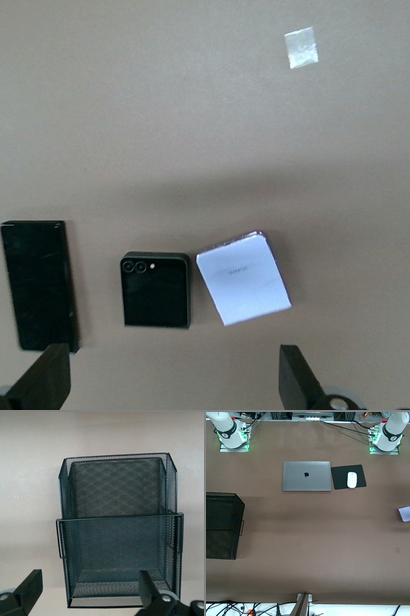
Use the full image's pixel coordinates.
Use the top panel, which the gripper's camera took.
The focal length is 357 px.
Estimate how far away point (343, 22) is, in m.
0.30
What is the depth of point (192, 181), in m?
0.35
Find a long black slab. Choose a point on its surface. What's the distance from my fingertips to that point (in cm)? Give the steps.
Where the fingertips would meet: pixel (174, 352), depth ≈ 16.4 cm
Long black slab: pixel (39, 283), depth ≈ 39.0 cm
Ahead = object depth − fingertip depth = 39.0 − 16.4 = 22.6 cm
Right of the fingertips ≈ -16.3 cm
Down from the fingertips ≈ 1.0 cm
Total distance = √(ahead² + right² + down²) = √(22.6² + (-16.3)² + 1.0²) = 27.9 cm
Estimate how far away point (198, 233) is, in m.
0.37
